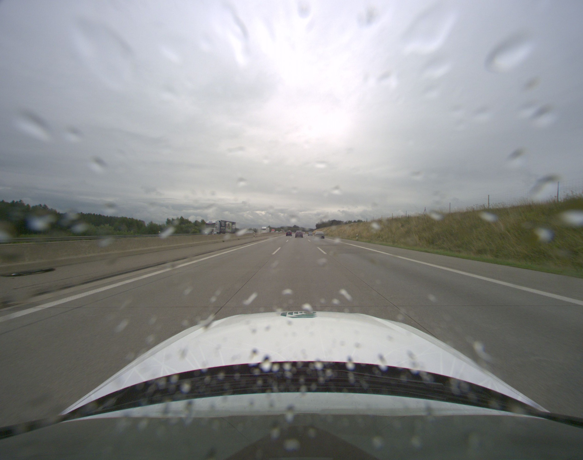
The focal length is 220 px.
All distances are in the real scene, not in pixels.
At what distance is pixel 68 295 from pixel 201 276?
314 centimetres

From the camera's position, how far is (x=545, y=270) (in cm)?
774

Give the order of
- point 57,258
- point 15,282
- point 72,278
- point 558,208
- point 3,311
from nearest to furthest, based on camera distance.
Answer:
point 3,311
point 15,282
point 72,278
point 57,258
point 558,208

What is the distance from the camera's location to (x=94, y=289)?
592cm

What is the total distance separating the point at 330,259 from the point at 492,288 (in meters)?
6.57

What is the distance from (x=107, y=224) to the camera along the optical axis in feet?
190

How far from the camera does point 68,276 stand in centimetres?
702

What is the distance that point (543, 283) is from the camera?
6.08 metres

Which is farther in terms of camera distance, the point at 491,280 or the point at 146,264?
the point at 146,264

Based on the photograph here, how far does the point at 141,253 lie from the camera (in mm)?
12098

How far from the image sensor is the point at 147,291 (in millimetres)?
5597

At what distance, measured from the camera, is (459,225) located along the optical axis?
19.7 m

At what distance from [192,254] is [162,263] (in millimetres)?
3620

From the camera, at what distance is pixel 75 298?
507 centimetres

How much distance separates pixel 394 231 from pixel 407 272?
83.5 ft

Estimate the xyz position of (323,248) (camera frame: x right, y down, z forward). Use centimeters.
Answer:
(233, 166, 1828)

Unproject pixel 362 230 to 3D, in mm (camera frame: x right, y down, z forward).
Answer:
(14541, 438, 47773)

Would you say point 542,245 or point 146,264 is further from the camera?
point 542,245

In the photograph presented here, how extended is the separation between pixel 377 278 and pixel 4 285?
33.9 feet

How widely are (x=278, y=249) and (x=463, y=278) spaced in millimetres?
13300

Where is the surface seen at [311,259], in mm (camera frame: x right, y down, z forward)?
(854, 1605, 11520)

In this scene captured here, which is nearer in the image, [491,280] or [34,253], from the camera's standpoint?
[491,280]

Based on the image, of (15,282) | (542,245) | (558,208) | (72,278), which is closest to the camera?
(15,282)
